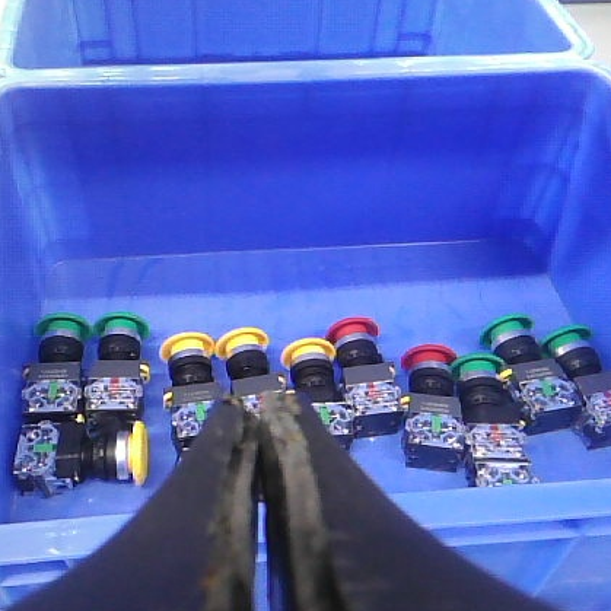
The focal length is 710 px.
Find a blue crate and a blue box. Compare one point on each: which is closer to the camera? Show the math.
Blue crate: at (75, 13), depth ≈ 74.6 cm
Blue box: at (445, 199), depth ≈ 56.4 cm
Compare the depths: 56.4 < 74.6
Closer: blue box
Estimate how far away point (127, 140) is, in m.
0.50
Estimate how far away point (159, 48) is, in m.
0.79
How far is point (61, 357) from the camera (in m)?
0.47
